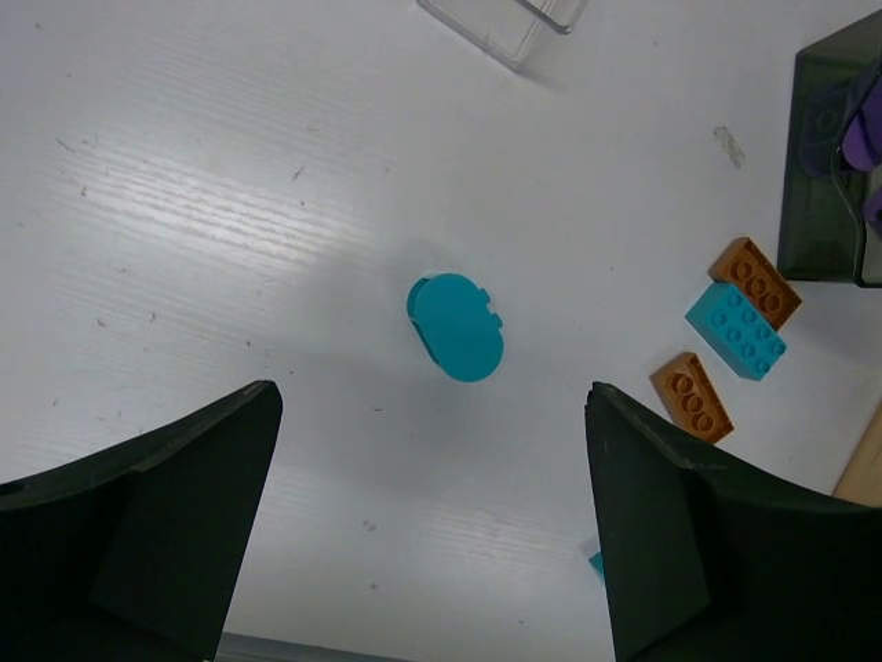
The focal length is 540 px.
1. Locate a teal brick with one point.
[736, 328]
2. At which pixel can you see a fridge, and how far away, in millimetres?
I don't see a fridge.
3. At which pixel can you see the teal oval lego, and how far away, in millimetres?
[455, 327], 297 millimetres
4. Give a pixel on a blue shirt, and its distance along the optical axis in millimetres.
This photo doesn't show any blue shirt.
